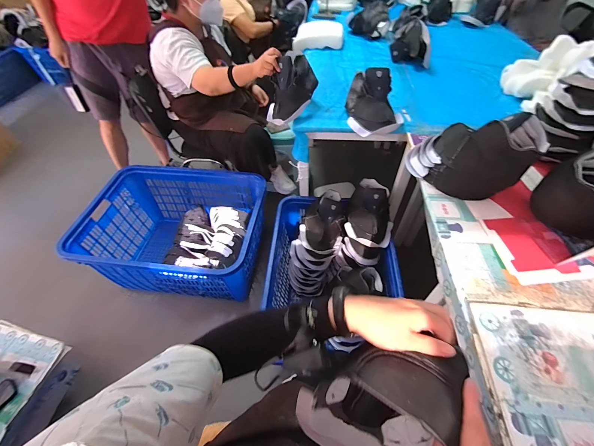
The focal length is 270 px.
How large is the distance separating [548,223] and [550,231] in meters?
0.02

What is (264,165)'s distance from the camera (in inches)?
53.80

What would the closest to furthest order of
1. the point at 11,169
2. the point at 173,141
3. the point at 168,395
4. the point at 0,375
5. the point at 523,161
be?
the point at 168,395, the point at 523,161, the point at 0,375, the point at 173,141, the point at 11,169

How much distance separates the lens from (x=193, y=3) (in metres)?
1.13

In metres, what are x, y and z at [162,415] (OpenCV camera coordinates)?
(-0.141, 0.202, 0.280)

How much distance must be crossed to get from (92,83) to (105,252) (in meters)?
0.90

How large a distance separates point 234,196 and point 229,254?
360 mm

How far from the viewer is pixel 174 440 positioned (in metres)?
0.29

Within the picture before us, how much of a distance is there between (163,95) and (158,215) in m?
0.69

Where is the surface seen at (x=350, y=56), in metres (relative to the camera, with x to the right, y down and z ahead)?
(0.293, -0.909, 1.458)

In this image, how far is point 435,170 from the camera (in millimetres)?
759

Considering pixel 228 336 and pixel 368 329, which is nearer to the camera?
pixel 368 329

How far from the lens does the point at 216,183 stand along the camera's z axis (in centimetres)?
150.3

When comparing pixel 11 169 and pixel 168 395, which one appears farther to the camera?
pixel 11 169

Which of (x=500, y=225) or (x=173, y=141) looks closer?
(x=500, y=225)

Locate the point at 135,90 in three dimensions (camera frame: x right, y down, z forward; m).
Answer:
(-0.757, -0.622, 1.256)

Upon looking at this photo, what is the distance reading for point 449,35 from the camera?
5.245 feet

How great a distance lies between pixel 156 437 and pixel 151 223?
1.58 m

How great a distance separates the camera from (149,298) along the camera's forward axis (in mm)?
1360

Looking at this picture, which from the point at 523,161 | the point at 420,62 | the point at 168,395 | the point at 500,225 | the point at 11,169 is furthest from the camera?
the point at 11,169

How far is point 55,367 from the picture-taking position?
1004 millimetres

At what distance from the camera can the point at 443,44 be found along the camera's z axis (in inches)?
59.72

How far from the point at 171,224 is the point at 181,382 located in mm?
1526
